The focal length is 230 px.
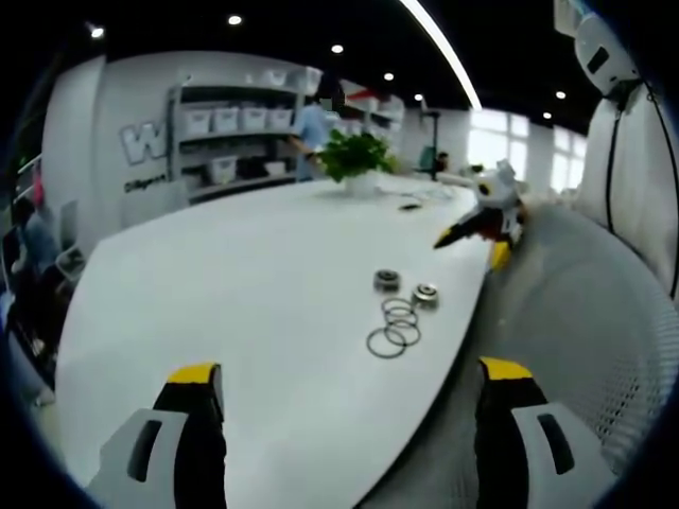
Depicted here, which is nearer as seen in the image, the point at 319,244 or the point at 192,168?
the point at 319,244

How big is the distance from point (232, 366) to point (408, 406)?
179mm

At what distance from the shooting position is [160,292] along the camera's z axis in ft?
0.97

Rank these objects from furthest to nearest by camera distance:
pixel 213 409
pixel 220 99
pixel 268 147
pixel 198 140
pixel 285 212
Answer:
pixel 268 147 > pixel 220 99 > pixel 198 140 > pixel 285 212 > pixel 213 409

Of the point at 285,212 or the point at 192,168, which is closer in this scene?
the point at 285,212

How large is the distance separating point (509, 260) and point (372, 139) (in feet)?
2.59

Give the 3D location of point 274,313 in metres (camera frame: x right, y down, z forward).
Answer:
(-0.094, 0.070, 0.281)

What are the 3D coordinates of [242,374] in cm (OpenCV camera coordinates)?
(-10.4, 11.6, 18.9)

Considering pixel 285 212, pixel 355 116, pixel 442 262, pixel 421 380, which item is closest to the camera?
pixel 421 380

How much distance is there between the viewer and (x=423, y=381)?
0.19 metres

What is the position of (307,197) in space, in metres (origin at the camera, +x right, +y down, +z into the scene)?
(-0.170, -0.272, 0.954)

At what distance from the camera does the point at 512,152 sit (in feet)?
10.96

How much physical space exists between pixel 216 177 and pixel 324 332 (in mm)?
2400

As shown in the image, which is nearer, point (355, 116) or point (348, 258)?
point (348, 258)

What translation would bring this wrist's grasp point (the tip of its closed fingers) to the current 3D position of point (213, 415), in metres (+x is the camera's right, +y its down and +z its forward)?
(-0.056, 0.004, -0.053)

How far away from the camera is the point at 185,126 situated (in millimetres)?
1426

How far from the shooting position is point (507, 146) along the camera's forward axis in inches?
133.34

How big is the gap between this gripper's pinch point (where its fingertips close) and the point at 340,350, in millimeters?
122

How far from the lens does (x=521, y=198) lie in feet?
1.05

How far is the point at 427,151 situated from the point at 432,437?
228.4cm

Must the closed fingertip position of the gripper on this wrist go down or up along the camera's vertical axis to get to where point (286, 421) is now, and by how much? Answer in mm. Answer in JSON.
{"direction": "down", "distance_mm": 78}

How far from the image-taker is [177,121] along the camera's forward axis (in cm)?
133.6

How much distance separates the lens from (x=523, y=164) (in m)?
3.26

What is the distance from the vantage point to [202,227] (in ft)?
1.99

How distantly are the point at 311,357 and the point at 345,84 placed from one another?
4.34 meters

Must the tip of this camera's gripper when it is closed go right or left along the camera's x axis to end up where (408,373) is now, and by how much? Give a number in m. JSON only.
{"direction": "right", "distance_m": 0.060}

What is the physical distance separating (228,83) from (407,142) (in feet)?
13.37
